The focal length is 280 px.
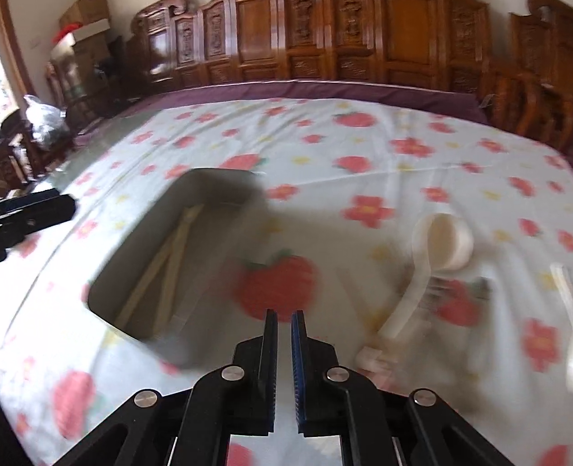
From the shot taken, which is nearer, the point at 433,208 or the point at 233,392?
the point at 233,392

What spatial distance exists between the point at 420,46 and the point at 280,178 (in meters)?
1.005

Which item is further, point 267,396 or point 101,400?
point 101,400

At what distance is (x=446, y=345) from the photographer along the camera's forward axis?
0.189m

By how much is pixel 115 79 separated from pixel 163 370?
1932 mm

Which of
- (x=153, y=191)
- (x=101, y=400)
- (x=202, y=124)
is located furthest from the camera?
(x=202, y=124)

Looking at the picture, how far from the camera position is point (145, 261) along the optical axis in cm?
28.3

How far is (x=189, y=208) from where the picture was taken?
343mm

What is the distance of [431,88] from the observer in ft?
3.049

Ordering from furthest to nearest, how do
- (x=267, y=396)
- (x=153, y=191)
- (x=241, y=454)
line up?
1. (x=153, y=191)
2. (x=241, y=454)
3. (x=267, y=396)

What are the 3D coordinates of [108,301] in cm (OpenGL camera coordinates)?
(-17.9, -6.6, -23.3)

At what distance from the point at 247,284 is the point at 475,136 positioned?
489mm

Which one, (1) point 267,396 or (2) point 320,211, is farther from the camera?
(2) point 320,211

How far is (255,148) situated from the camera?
1.475ft

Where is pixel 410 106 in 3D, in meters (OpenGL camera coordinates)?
(0.410, 0.425, -0.794)

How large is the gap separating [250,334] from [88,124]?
1.806 metres

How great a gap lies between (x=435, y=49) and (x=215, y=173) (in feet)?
3.580

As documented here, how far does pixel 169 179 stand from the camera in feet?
1.399

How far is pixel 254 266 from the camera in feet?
0.904

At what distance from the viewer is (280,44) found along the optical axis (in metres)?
1.089

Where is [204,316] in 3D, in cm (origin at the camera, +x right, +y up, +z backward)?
(-6.5, -6.6, -20.9)

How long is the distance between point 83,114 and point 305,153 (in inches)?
67.14

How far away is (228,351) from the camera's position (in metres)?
0.214
